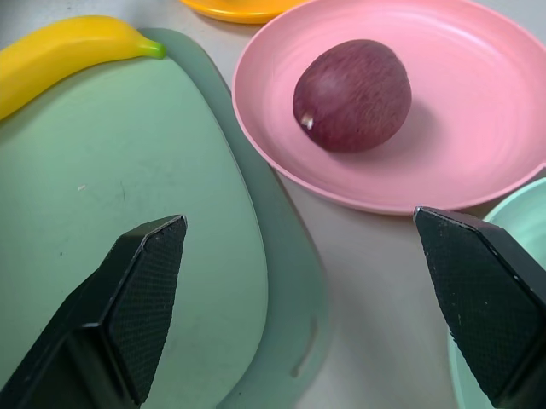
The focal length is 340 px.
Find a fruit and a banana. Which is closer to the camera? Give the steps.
Fruit: at (353, 93), depth ≈ 16.5 cm
Banana: at (69, 46), depth ≈ 24.7 cm
Compare the depths: 16.5 < 24.7
Closer: fruit
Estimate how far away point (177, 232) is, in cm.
9.5
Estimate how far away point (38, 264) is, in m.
0.186
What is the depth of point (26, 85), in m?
0.242
